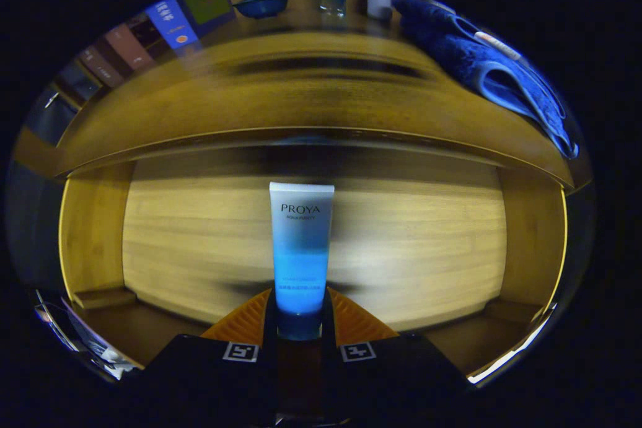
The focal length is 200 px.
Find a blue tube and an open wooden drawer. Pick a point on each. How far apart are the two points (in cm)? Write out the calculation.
Blue tube: at (300, 254), depth: about 11.2 cm
Open wooden drawer: at (161, 242), depth: about 18.5 cm
Gap across the image: about 15.6 cm
Depth gap = 18.5 - 11.2 = 7.3 cm
Straight-line distance = sqrt(gap across the image^2 + depth gap^2) = sqrt(15.6^2 + 7.3^2) = 17.2 cm
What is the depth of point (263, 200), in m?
0.185
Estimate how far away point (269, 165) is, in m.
0.188
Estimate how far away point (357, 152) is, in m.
0.184
